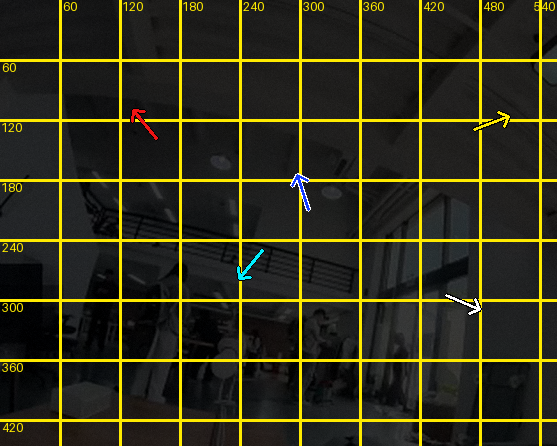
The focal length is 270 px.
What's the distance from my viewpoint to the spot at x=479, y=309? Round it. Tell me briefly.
Somewhere near 2.6 metres.
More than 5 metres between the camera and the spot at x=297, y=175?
Yes
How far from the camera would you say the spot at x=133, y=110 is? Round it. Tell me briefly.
About 7.1 metres from the camera.
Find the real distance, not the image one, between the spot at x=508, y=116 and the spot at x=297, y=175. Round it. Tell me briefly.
Best guess: 6.6 metres.
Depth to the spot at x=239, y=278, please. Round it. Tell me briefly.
Estimated at 6.8 metres.
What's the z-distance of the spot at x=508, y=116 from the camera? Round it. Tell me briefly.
About 1.5 metres.
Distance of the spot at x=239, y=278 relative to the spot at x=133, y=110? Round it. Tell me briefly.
I get 5.3 metres.
